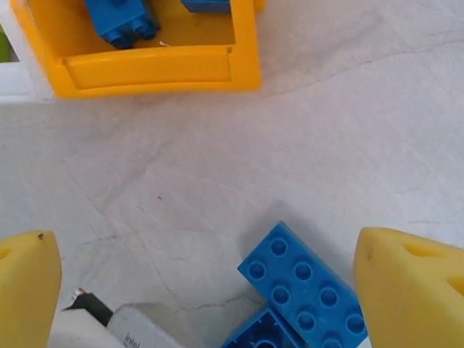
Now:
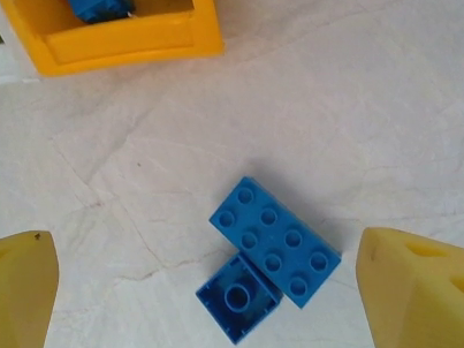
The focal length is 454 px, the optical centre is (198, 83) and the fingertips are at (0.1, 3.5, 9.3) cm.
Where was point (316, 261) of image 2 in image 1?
[353, 322]
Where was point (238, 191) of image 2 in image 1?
[272, 241]
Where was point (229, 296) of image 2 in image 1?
out of view
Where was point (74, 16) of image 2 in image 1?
[96, 35]
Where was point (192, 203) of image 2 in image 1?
[216, 243]
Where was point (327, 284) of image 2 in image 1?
[362, 344]
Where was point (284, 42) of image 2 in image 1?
[323, 77]
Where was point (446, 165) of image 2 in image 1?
out of view
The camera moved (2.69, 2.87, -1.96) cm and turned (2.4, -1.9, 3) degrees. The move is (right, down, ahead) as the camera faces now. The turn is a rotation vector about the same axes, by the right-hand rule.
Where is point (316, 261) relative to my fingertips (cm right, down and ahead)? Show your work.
In image 1: (353, 322)
Lens distortion: small
Corrected for the turn = (353, 322) rotated by (-2.4, 1.9, -3) degrees = (387, 341)
Parallax in y = 341 - 261 = 80 px
Pixels from centre = 341 - 83 = 258 px
Depth = (focal length · move down - pixels from centre · move ahead) / parallax = (454 · 2.87 - 258 · (-1.96)) / 80 = (1302.98 - (-505.68)) / 80 = 1808.66 / 80 = 22.6 cm
Right of the camera = (x - centre x) · depth / focal length = (316 - 198) · 22.6 / 454 = 5.9 cm
Down from the camera = (y - centre y) · depth / focal length = (261 - 83) · 22.6 / 454 = 8.9 cm
Offset = (right, down, depth) - fingertips = (5.9, 8.9, 22.6) - (0.1, 3.5, 9.3) = (5.8, 5.4, 13.3) cm
Between the fingers? no
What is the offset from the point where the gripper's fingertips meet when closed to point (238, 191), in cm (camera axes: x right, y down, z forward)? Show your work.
In image 1: (272, 241)
Lens distortion: small
Corrected for the turn = (272, 241) rotated by (-2.4, 1.9, -3) degrees = (298, 259)
Parallax in y = 259 - 191 = 68 px
Pixels from centre = 259 - 83 = 176 px
Depth = (focal length · move down - pixels from centre · move ahead) / parallax = (454 · 2.87 - 176 · (-1.96)) / 68 = (1302.98 - (-344.96)) / 68 = 1647.94 / 68 = 24.2 cm
Right of the camera = (x - centre x) · depth / focal length = (238 - 198) · 24.2 / 454 = 2.1 cm
Down from the camera = (y - centre y) · depth / focal length = (191 - 83) · 24.2 / 454 = 5.8 cm
Offset = (right, down, depth) - fingertips = (2.1, 5.8, 24.2) - (0.1, 3.5, 9.3) = (2.0, 2.3, 14.9) cm
Between the fingers? no
